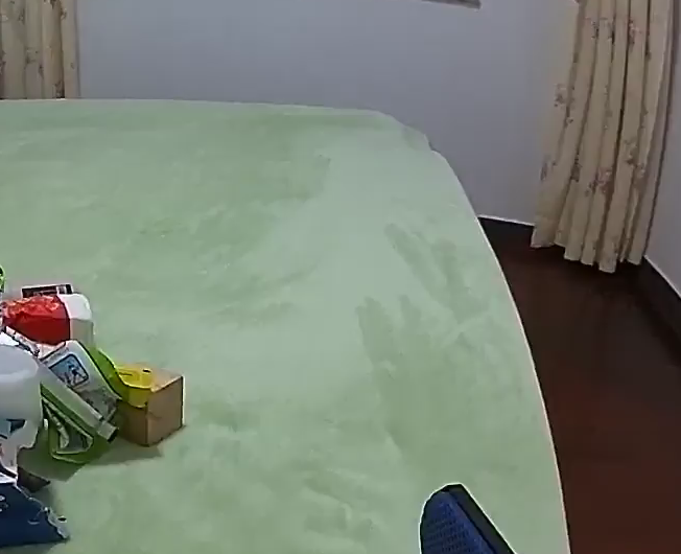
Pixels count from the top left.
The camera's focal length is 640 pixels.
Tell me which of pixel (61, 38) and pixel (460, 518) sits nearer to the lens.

Pixel (460, 518)

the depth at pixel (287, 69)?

Around 232 cm

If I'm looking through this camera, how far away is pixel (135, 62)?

Around 232 cm

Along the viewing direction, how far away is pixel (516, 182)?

Around 240 cm

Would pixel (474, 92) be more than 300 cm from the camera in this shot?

No

